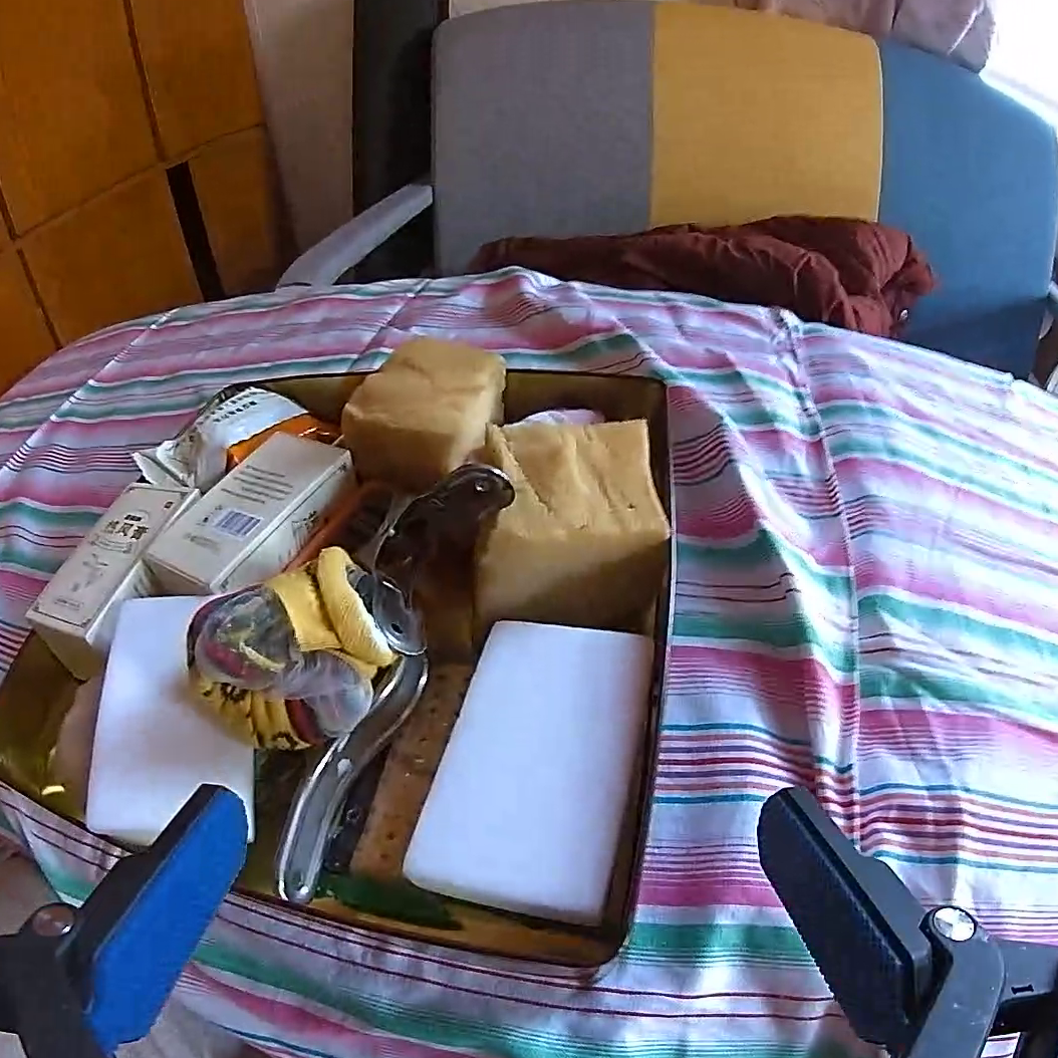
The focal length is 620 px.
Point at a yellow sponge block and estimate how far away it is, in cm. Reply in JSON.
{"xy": [579, 548], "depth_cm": 21.4}
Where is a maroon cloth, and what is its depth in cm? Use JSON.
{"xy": [857, 276], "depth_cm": 57.3}
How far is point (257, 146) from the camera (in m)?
1.037
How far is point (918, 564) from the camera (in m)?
0.272
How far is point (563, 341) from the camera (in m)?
0.417
